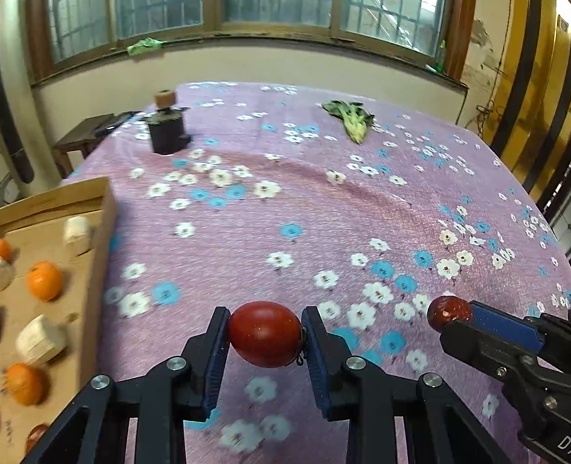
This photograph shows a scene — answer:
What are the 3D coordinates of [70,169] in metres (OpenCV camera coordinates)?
(-1.243, -0.396, 1.109)

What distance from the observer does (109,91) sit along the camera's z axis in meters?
1.119

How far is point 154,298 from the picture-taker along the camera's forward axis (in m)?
0.186

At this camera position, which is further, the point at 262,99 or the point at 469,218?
the point at 262,99

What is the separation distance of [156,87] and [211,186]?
1291mm

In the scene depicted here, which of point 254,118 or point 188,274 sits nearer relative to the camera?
point 188,274

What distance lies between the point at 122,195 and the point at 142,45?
1.254m

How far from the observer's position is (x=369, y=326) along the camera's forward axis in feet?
0.623

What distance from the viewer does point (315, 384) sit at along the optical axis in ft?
0.262

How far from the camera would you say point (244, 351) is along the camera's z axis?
3.90 inches

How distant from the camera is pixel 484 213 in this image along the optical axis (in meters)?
0.321

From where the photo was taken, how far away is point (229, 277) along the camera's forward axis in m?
0.210

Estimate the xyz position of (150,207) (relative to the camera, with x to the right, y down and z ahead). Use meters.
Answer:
(-0.148, -0.029, 0.260)

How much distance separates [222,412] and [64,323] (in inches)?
5.74

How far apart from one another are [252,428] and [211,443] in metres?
0.029

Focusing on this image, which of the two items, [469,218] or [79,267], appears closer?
[79,267]

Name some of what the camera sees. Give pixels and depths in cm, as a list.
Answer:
- cork-topped lid (165, 99): 30.4 cm
- green leafy vegetable (352, 120): 43.3 cm
- shallow cardboard tray (103, 240): 18.9 cm
- flowered purple tablecloth (321, 223): 26.5 cm
- small red tomato (264, 334): 9.7 cm

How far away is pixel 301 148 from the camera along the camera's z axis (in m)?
0.375
